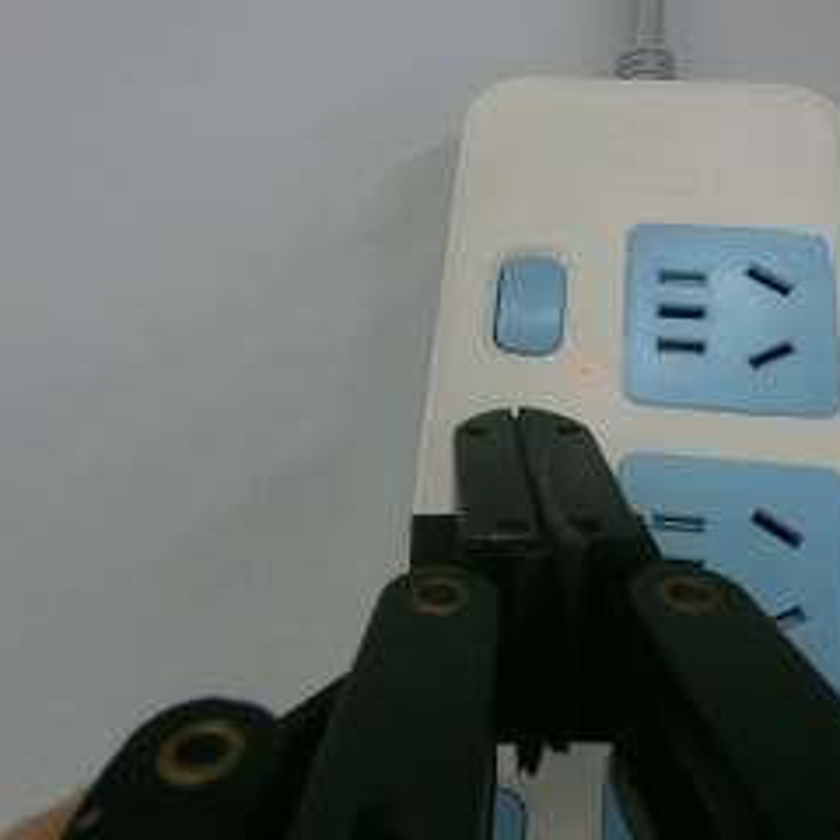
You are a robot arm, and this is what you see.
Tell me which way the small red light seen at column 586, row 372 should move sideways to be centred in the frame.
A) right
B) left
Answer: B
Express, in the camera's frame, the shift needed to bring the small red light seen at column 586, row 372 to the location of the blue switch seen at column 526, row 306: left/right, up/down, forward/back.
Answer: Left by 9 millimeters, up by 12 millimeters and forward by 5 millimeters
